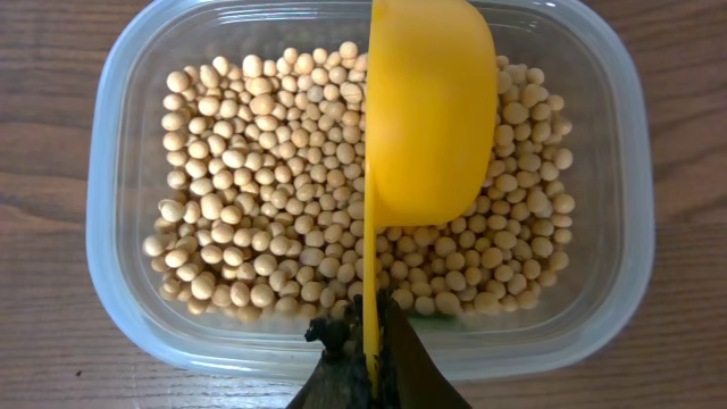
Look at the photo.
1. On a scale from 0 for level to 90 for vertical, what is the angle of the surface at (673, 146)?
approx. 0°
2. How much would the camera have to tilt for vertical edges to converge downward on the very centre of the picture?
approx. 6°
